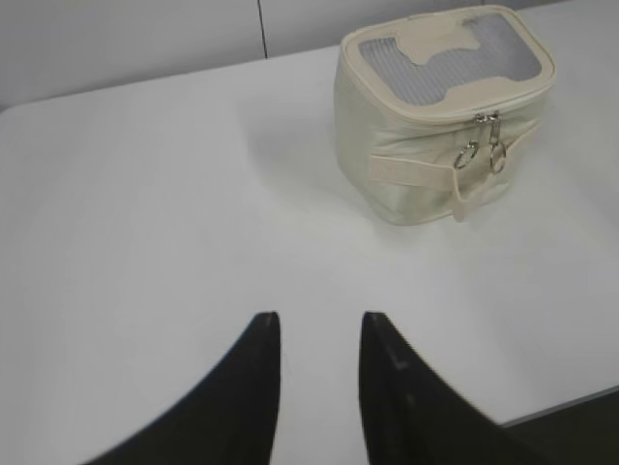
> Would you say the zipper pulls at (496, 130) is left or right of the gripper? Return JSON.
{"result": "right"}
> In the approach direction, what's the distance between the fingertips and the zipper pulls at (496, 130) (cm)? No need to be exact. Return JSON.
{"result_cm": 29}
